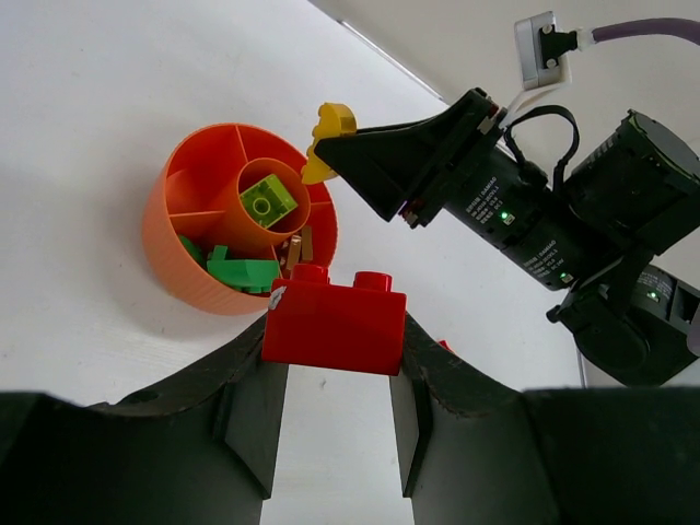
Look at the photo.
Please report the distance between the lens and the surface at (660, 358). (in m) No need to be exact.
About 0.27 m.

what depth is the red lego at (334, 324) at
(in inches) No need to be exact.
Around 4 in.

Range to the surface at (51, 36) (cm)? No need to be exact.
Somewhere near 37 cm.

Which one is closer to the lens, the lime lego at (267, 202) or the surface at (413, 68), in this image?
It looks like the lime lego at (267, 202) is nearer.

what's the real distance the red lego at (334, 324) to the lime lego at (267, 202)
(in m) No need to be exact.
About 0.23 m, straight-line.

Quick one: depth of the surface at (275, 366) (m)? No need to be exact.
Its depth is about 0.12 m.

